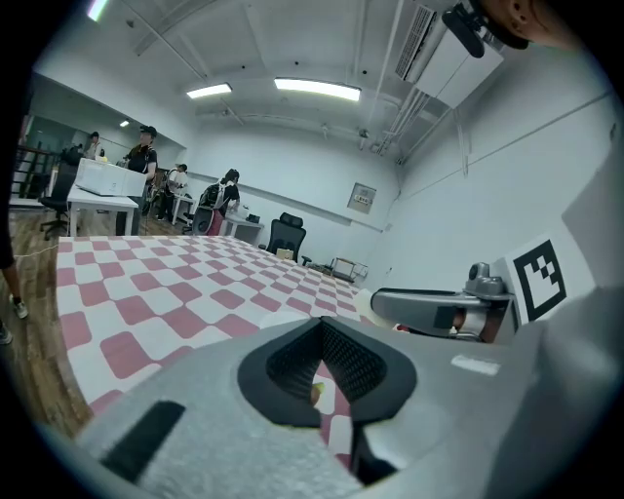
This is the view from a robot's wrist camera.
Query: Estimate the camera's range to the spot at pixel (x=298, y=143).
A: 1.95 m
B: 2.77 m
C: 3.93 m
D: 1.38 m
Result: B
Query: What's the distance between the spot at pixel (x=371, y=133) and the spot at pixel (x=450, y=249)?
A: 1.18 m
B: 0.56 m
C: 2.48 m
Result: C
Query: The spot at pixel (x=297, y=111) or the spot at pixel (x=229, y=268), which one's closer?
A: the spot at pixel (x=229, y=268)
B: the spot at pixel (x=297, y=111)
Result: A
